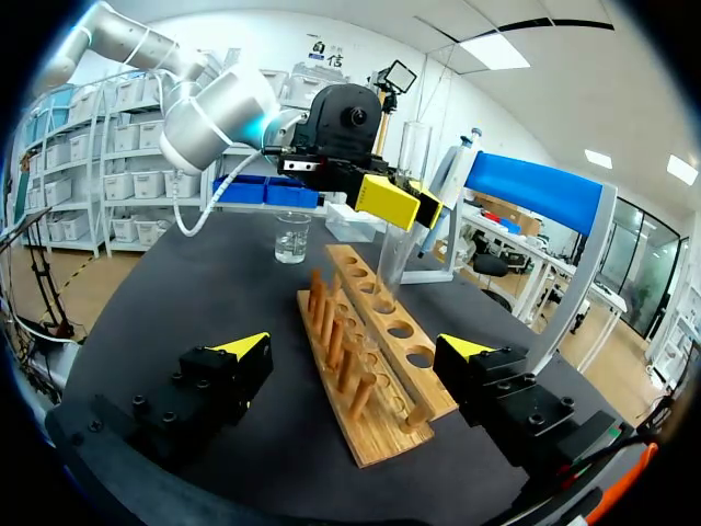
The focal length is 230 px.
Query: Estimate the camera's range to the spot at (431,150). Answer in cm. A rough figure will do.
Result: About 258cm.
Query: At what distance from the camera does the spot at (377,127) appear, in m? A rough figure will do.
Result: Maybe 0.21m.
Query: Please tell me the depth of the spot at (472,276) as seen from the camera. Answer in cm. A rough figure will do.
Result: Maybe 260cm.
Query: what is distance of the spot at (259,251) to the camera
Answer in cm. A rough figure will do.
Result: Estimated at 44cm.
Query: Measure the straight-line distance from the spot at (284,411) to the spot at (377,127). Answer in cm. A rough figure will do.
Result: I'd say 28cm.
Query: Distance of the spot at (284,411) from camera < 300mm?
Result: yes
